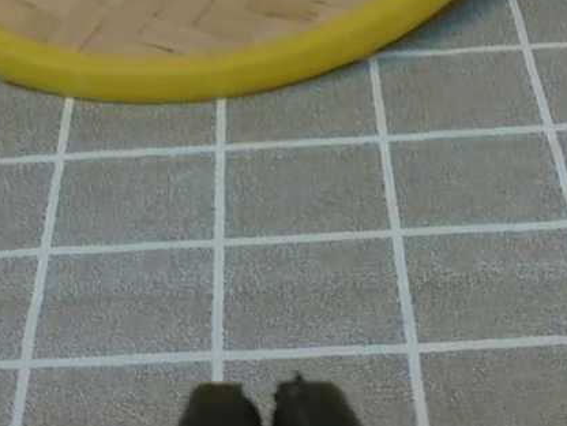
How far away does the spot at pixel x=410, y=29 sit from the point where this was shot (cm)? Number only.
38.8

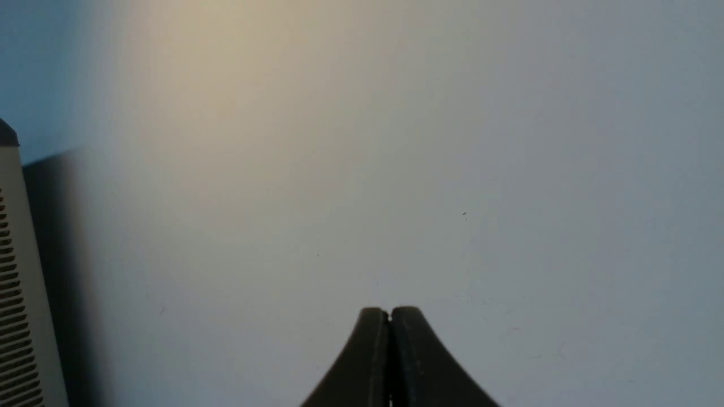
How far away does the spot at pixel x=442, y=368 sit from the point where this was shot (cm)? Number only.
8.8

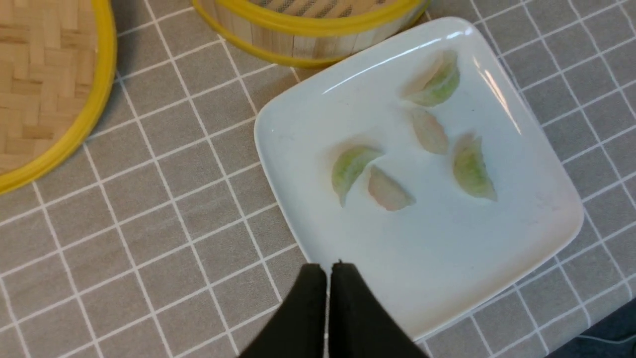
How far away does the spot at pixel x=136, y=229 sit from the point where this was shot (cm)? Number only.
37.5

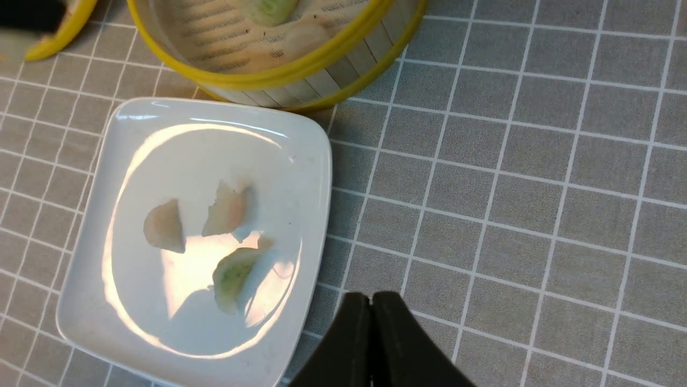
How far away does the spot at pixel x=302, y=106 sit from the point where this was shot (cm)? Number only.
41.1

